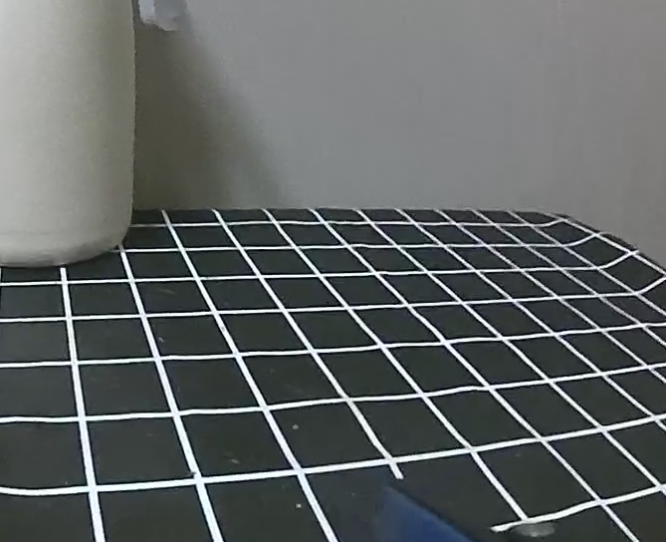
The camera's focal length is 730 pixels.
Measured from the camera, point column 561, row 156 is 0.666 meters away.
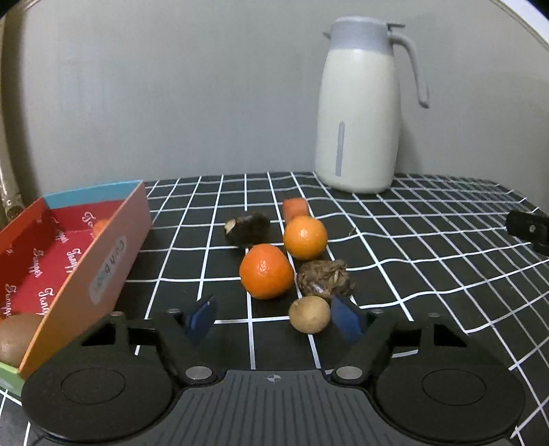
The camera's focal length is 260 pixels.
Measured from the camera, point column 221, row 32 is 0.326 meters away.
